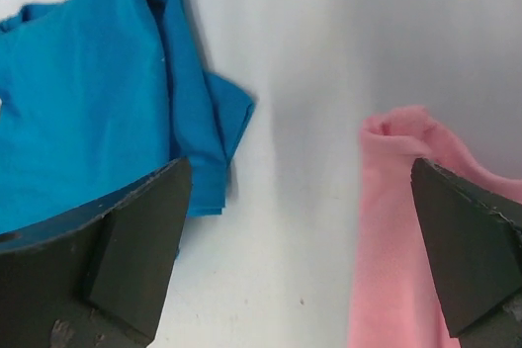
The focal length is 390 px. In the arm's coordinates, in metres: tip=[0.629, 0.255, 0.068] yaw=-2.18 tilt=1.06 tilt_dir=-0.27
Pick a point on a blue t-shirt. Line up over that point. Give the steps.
Blue t-shirt: at (72, 110)
Spot straight below the gripper: (345, 163)
Gap right in the picture ~ -0.165 m
Gap up in the picture ~ 0.031 m
Picture right, in the arm's axes = (cos(yaw), sin(yaw)) = (cos(-2.18), sin(-2.18)) = (-0.572, -0.820)
Picture up, in the arm's axes = (-sin(yaw), cos(yaw)) = (0.820, -0.572)
Move = gap right * picture right + gap up * picture up = -0.165 * (-0.572, -0.820) + 0.031 * (0.820, -0.572) = (0.120, 0.118) m
Goal = tip + move = (0.629, 0.255) + (0.120, 0.118) = (0.749, 0.373) m
Distance to move = sqrt(0.120**2 + 0.118**2) = 0.168 m
Already lined up (within 0.02 m)? 0.168 >= 0.02, so no
